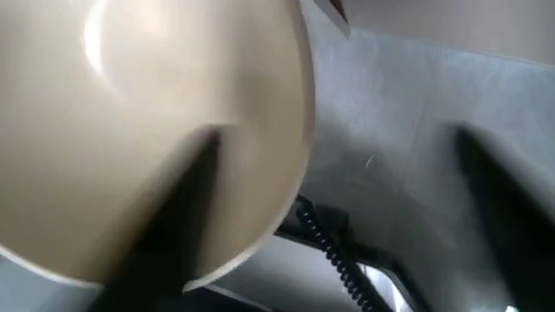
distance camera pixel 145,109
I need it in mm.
172
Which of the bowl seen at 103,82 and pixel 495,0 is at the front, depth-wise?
bowl seen at 103,82
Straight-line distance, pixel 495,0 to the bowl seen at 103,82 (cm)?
55.7
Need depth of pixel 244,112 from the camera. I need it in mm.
154
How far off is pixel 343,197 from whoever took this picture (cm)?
75.8
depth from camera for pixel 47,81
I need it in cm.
16.1
